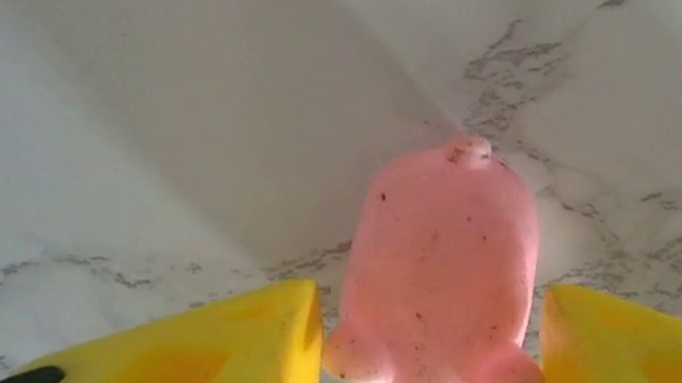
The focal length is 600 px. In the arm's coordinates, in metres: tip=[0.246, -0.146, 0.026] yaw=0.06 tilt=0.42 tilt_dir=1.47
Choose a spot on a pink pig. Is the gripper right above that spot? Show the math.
Pink pig: at (441, 266)
Going straight down, the gripper lands at: (433, 314)
Error right in the picture: about 0.001 m
Error up in the picture: about 0.010 m
Picture right, in the arm's axes = (cos(yaw), sin(yaw)) = (cos(0.06), sin(0.06)) = (0.998, 0.060)
Picture up, in the arm's axes = (-sin(yaw), cos(yaw)) = (-0.060, 0.998)
Move = error right * picture right + error up * picture up = 0.001 * (0.998, 0.060) + 0.010 * (-0.060, 0.998) = (0.000, 0.010) m
Goal = tip + move = (0.246, -0.146) + (0.000, 0.010) = (0.246, -0.136) m
Length of the move = sqrt(0.000^2 + 0.010^2) = 0.010 m
Lined up (within 0.02 m)? 0.010 < 0.02, so yes
